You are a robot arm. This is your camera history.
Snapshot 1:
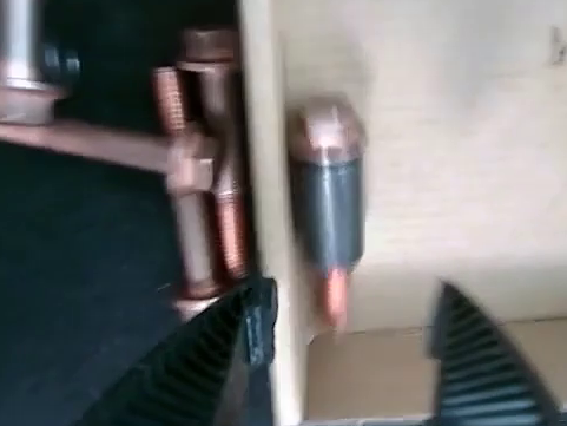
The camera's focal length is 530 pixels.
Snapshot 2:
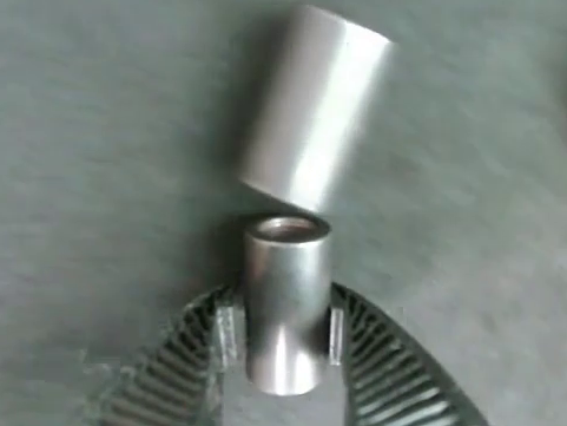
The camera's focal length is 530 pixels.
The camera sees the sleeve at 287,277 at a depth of 0.113m.
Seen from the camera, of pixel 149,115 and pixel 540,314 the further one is pixel 540,314.
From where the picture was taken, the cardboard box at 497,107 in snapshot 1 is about 0.173m away.
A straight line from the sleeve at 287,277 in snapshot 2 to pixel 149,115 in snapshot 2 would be 0.047m long.
